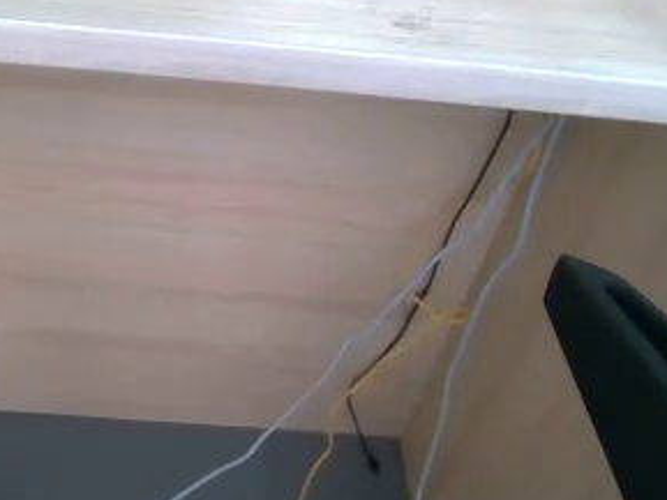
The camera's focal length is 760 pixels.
> Say the depth of the spot at pixel (x=70, y=88). Report lengths in mm.
877 millimeters
> At what distance from the camera does the spot at pixel (x=481, y=74) appear? Report lengths in mm.
321 millimeters
> Depth check: which is nearer the camera, the spot at pixel (x=178, y=26) or the spot at pixel (x=365, y=208)?
The spot at pixel (x=178, y=26)
